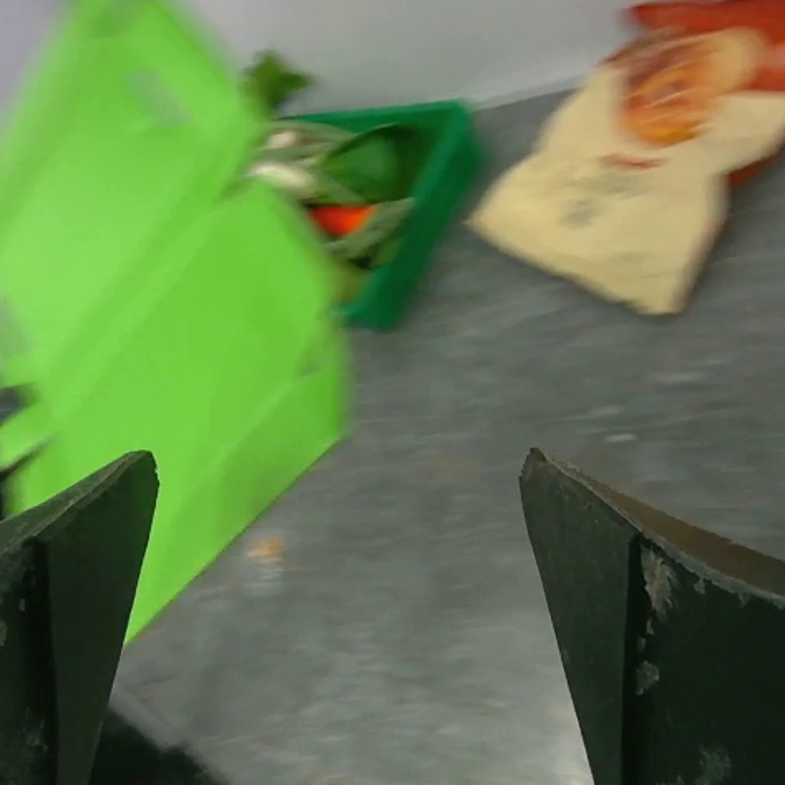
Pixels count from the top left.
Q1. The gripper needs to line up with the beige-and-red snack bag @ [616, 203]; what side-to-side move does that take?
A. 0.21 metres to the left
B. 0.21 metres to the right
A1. B. 0.21 metres to the right

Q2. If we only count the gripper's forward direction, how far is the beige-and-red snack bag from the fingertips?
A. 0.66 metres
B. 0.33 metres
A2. B. 0.33 metres

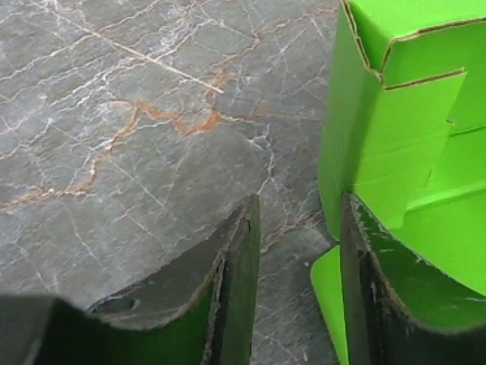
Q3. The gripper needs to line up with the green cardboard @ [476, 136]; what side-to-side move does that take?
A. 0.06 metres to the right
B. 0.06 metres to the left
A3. A. 0.06 metres to the right

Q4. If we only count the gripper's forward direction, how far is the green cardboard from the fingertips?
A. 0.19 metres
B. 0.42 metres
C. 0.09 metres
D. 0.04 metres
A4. D. 0.04 metres

